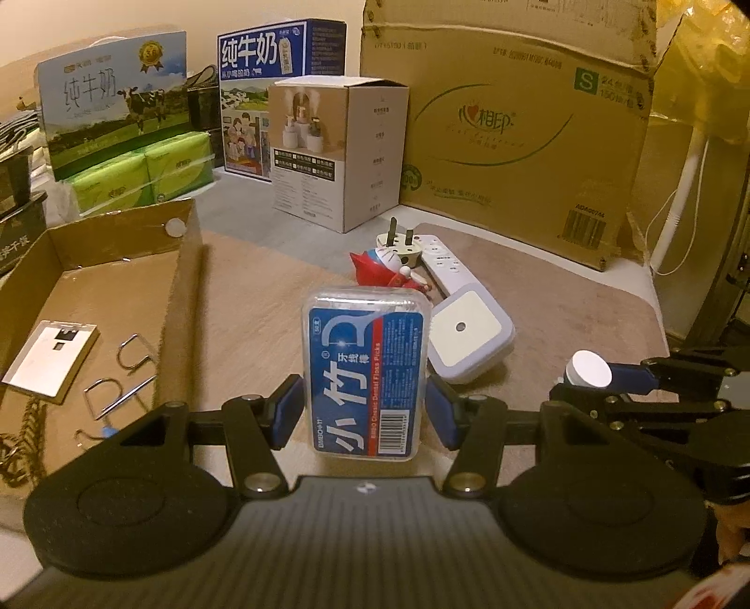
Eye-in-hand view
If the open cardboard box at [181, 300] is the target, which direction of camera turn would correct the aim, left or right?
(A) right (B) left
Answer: B
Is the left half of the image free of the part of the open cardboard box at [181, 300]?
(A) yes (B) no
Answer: B
